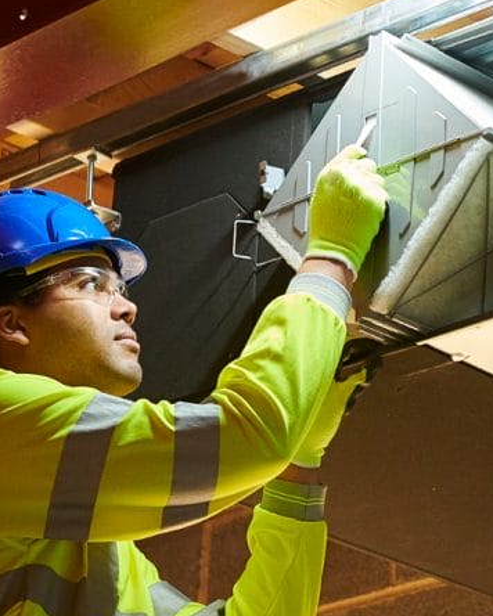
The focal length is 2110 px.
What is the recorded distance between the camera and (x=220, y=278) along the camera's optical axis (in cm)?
308

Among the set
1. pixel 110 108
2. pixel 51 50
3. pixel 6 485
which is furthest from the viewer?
pixel 110 108

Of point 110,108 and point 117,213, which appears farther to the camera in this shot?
point 110,108

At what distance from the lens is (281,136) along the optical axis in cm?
310

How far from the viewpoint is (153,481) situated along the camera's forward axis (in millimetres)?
2473

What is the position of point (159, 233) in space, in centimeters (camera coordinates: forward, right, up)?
(323, -13, 11)

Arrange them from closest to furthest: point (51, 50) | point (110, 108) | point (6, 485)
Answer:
point (6, 485) → point (51, 50) → point (110, 108)

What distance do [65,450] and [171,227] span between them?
784 millimetres

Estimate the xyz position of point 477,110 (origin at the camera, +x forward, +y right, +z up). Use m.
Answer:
(2.77, 0.30, 0.26)

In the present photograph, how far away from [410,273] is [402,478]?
0.55 metres

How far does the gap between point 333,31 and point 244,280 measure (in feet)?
1.24

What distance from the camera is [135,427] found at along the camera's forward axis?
97.9 inches

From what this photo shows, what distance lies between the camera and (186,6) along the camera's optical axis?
2959mm

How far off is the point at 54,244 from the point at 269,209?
34cm

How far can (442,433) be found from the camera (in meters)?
3.03

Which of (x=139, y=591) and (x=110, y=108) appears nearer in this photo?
(x=139, y=591)

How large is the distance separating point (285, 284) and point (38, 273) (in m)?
0.36

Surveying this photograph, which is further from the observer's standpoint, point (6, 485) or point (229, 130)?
point (229, 130)

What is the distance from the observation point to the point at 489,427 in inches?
118

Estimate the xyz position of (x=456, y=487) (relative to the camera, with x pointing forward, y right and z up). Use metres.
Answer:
(3.20, 0.32, -0.27)

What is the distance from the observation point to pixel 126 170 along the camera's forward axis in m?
3.38

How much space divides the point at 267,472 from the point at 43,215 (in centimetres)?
57

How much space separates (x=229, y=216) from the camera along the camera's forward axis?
311cm
